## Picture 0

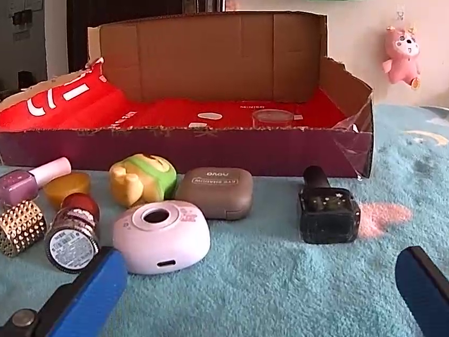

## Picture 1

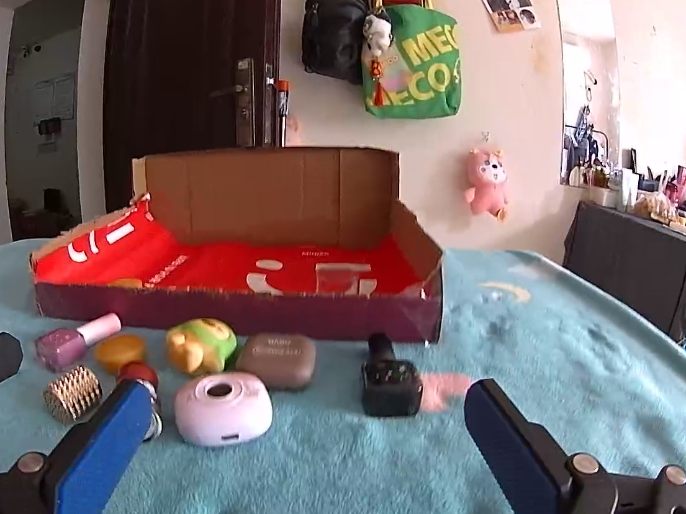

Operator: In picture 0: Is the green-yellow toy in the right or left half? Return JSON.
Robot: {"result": "left"}
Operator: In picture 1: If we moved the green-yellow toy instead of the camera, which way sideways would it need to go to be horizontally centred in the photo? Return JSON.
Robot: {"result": "right"}
